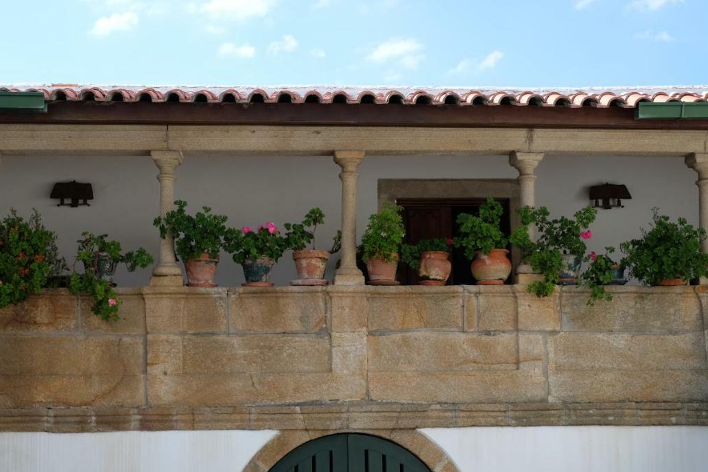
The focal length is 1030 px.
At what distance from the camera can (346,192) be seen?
7.63m

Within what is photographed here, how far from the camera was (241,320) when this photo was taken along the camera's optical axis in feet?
24.3

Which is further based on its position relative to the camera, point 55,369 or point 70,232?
point 70,232

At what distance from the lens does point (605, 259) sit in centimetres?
747

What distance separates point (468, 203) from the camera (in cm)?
907

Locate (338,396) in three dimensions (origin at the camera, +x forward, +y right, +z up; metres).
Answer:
(7.34, -0.11, -1.15)

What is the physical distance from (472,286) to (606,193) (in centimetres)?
217

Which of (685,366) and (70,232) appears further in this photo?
(70,232)

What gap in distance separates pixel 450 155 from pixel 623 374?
2154mm

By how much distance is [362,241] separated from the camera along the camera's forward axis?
7.58 metres

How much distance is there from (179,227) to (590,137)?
3.13 meters

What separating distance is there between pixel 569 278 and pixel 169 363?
302 cm

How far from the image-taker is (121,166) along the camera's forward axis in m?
9.01

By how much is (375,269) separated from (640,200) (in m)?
2.98

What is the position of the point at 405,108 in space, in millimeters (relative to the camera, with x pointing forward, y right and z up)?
(7448, 374, 922)

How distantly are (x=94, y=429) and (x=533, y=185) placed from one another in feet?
12.0

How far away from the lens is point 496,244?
7.61 m

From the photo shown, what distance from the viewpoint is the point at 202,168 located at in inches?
355

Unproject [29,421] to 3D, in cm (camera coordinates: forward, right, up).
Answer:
(726, -231, -132)

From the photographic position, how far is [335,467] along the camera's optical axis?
7362 millimetres
